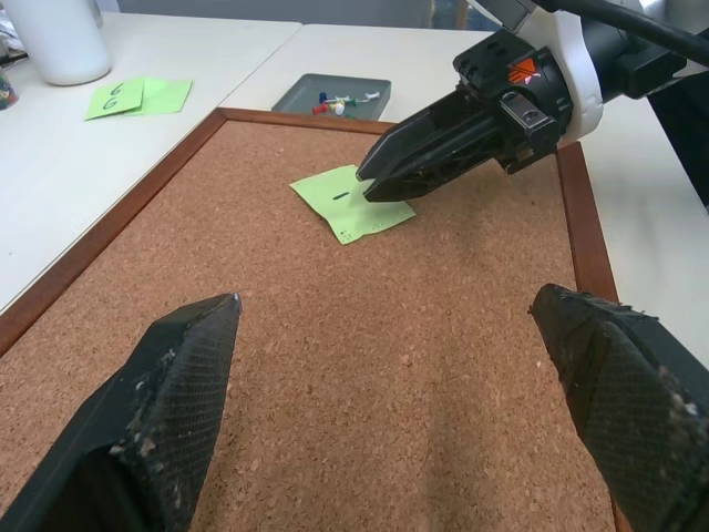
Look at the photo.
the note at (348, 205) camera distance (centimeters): 27.0
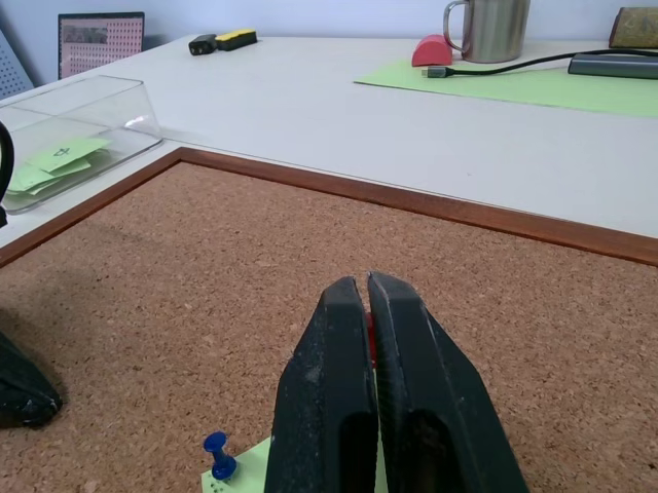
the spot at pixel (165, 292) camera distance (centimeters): 19.7
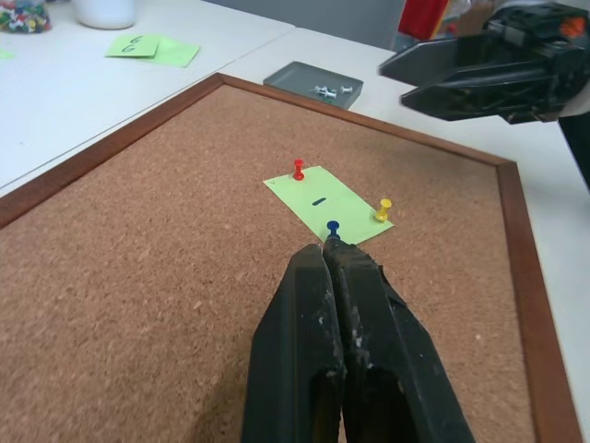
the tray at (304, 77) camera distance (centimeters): 41.4
